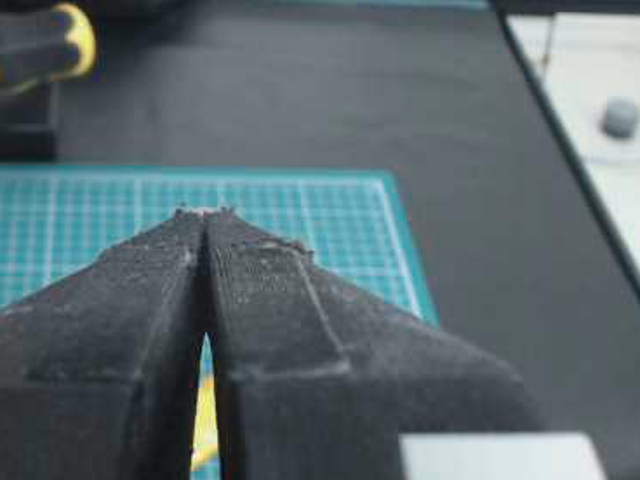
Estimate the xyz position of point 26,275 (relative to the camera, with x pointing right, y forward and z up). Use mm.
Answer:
(-155, 576, -19)

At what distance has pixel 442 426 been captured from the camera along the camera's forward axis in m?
0.07

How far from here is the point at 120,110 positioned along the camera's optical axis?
0.70 m

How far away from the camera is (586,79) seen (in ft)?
7.49

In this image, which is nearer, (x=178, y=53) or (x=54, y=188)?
(x=54, y=188)

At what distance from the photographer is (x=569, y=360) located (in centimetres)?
59.4

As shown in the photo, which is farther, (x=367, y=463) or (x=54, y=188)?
(x=54, y=188)

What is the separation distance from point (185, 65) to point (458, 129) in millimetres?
189

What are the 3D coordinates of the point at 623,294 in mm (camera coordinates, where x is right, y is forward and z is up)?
(170, 640, -30)

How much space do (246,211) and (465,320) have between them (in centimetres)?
13.9

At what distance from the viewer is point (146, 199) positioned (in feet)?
2.09

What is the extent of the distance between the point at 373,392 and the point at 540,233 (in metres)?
0.61

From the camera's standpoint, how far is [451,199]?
2.233 ft

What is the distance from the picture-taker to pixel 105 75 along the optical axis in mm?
724

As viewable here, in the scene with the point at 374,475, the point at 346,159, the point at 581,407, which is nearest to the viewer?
the point at 374,475

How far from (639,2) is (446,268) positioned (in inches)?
14.78

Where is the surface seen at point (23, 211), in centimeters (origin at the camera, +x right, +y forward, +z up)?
(-16.7, 61.2, 1.6)

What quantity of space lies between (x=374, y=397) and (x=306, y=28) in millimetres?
750

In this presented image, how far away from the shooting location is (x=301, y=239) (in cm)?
63.2

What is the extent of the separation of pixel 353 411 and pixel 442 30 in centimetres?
78.2

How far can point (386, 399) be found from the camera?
0.07m

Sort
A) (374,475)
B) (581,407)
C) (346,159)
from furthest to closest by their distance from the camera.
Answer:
(346,159), (581,407), (374,475)

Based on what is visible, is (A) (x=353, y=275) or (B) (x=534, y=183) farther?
(B) (x=534, y=183)
